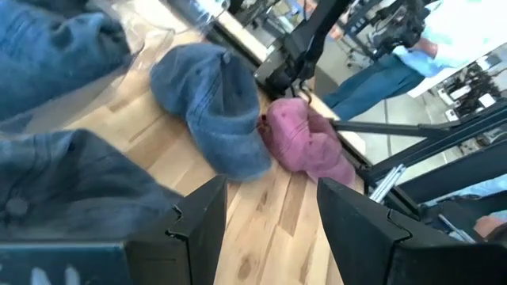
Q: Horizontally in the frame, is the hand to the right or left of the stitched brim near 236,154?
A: right
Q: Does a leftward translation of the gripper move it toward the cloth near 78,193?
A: Yes.
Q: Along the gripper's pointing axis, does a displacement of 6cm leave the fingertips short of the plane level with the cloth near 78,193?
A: Yes.
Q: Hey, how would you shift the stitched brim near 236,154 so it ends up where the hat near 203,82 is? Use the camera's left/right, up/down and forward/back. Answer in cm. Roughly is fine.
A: left 5; up 11; back 4
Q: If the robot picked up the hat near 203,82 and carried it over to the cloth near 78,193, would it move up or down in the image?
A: down
